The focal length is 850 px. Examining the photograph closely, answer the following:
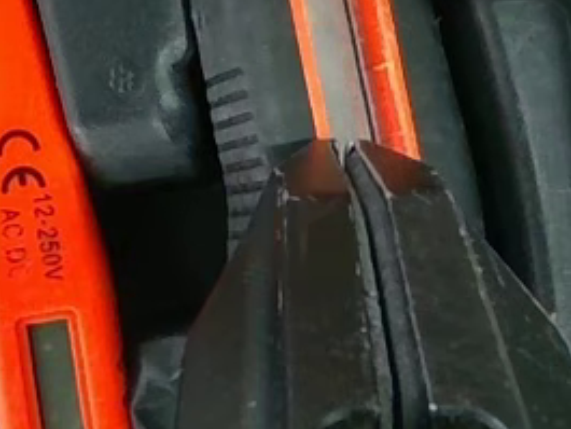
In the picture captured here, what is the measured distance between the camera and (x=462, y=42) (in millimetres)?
110

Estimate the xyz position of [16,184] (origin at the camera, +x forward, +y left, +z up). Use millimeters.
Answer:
(105, 33, 4)

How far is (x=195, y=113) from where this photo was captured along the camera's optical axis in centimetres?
10.8

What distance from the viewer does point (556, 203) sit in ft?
0.346

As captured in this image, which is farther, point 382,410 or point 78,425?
point 78,425

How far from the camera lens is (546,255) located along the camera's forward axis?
0.351ft

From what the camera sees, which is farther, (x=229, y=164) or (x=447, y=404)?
(x=229, y=164)

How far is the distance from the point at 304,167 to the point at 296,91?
0.039ft

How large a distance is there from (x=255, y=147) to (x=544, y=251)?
38 millimetres

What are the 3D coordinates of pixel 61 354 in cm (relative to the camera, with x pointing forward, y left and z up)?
(10.6, 2.8, -1.7)

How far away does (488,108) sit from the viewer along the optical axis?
109 mm

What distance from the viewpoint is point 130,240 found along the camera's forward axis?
0.117m

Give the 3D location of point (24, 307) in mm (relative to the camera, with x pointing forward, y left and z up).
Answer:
(105, 32, -11)

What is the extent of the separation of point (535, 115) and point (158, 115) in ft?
0.155

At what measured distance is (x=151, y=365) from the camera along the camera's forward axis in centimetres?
11.1

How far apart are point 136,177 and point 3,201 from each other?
0.055ft

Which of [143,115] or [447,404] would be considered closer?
[447,404]

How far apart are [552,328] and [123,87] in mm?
60

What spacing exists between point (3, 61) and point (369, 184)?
0.163ft

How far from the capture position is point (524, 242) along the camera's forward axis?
0.357ft

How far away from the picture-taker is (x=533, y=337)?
0.225 feet
